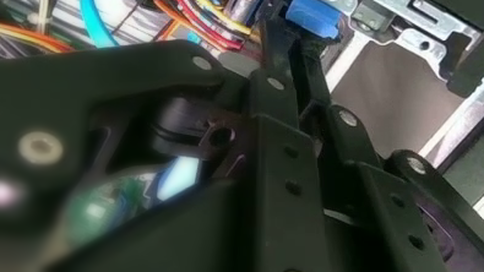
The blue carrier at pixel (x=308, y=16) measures one centimetre across.
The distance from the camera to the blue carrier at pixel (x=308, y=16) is fifteen centimetres.
